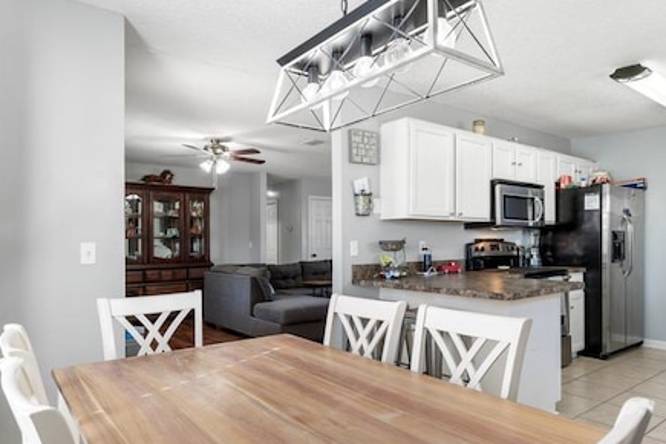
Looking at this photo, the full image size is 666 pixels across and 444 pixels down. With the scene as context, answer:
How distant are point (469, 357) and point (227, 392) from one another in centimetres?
79

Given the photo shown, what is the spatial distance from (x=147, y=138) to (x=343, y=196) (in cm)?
346

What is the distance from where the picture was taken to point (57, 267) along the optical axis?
2445mm

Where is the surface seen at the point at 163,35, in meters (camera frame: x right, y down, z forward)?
(-1.01, -1.12, 2.96)

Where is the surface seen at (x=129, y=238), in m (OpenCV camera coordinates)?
(-2.86, 0.25, 6.83)

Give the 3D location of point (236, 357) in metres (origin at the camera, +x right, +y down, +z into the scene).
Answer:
(-0.36, 0.52, 1.77)

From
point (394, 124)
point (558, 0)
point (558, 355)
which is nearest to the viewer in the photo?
point (558, 0)

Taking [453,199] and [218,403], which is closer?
[218,403]

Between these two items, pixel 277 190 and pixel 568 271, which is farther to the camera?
pixel 277 190

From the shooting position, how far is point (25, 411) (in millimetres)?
670

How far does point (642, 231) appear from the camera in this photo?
16.1 feet

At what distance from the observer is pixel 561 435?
965 mm

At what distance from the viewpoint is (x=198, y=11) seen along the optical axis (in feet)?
8.64

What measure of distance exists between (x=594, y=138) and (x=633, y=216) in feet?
3.90

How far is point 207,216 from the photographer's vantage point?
760cm

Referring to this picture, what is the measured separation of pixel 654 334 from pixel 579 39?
369 centimetres

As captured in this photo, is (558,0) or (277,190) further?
(277,190)

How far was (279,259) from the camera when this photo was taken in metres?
9.78

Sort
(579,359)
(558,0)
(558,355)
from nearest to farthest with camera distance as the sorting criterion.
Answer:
(558,0) < (558,355) < (579,359)

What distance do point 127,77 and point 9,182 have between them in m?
1.67

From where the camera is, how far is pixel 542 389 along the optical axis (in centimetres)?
270

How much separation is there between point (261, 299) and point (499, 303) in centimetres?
329

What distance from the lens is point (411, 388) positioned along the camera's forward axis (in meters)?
1.34
